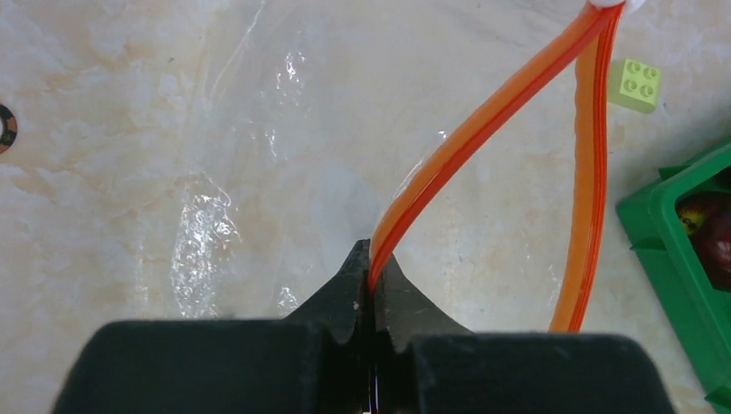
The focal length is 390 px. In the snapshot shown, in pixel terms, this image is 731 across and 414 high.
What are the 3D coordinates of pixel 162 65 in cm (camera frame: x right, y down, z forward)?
(-14.9, -10.4, 28.6)

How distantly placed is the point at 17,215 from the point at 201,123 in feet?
0.449

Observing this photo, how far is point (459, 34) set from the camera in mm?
321

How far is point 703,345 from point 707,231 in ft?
0.345

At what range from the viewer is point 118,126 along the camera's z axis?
281 mm

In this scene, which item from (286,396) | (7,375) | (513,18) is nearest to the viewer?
(286,396)

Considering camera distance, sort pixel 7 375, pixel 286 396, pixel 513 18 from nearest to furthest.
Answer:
pixel 286 396 → pixel 7 375 → pixel 513 18

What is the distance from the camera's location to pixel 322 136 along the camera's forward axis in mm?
302

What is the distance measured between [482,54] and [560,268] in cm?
19.2

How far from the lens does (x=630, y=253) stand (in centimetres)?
33.9

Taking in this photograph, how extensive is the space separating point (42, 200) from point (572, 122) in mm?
415

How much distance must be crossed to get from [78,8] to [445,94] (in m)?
0.279

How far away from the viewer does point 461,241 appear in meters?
0.317

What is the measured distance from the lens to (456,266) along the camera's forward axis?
1.035 feet

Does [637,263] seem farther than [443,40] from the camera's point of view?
Yes

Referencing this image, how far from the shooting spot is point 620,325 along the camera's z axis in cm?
33.6

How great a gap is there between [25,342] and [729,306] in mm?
573

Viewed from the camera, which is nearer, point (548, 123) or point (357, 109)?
point (357, 109)

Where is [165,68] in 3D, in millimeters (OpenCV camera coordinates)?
(-147, -102, 286)

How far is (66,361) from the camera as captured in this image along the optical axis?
0.892 feet

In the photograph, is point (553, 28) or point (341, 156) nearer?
point (341, 156)

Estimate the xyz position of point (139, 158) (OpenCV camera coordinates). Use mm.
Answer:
(-163, -35, 282)

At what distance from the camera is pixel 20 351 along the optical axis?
0.878 ft
